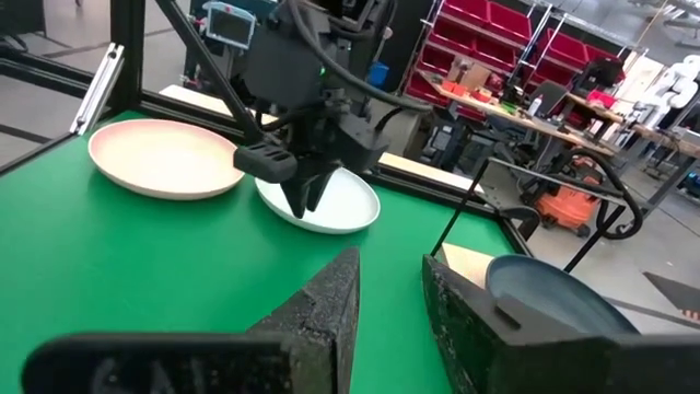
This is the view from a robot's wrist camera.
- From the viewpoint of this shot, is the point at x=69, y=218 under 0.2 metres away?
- no
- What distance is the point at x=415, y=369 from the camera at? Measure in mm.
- Its depth is about 349 millimetres.
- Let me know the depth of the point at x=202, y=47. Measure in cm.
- I'd estimate 53.4 centimetres.
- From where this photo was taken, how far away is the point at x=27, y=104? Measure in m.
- That's 1.939 metres.
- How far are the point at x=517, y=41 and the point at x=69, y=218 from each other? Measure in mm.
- Around 3993 millimetres, point to point.
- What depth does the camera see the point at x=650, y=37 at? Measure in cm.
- Its depth is about 432.0 centimetres.
